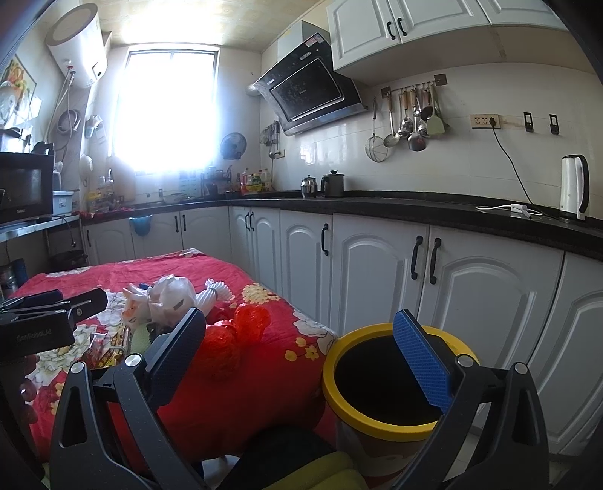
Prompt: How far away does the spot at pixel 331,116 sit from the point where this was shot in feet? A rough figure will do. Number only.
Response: 5

